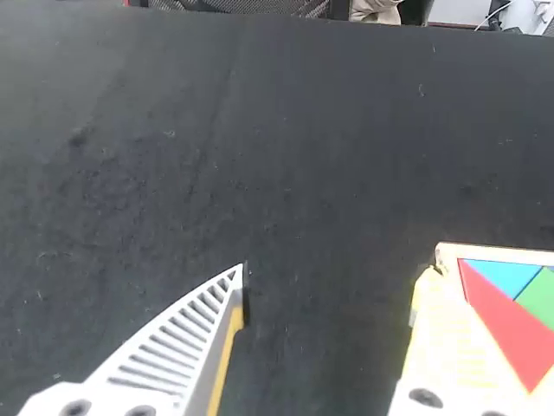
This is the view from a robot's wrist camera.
The range from the camera to pixel [222, 319] is 10 centimeters.
The camera sees pixel [503, 226] at a depth of 27 centimeters.
The nearer to the camera, of pixel [360, 263] and pixel [63, 94], is pixel [360, 263].
